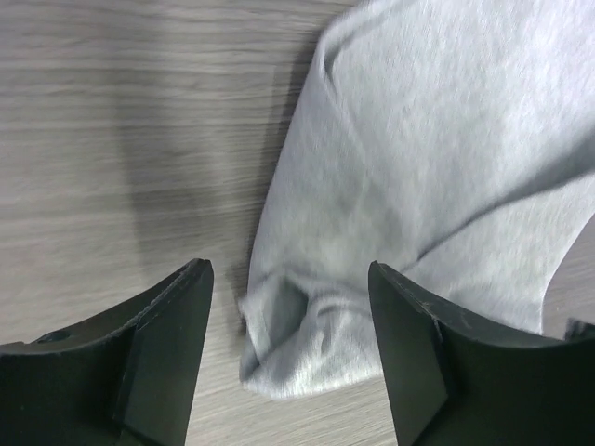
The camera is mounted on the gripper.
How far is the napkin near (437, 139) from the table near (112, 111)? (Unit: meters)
0.156 m
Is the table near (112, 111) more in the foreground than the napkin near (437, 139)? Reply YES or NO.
YES
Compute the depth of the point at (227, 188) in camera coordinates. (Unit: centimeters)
16.0 cm
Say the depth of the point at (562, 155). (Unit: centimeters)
23.4 cm
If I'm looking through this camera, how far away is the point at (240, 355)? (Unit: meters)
0.192 m
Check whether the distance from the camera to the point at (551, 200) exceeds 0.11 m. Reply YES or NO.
YES
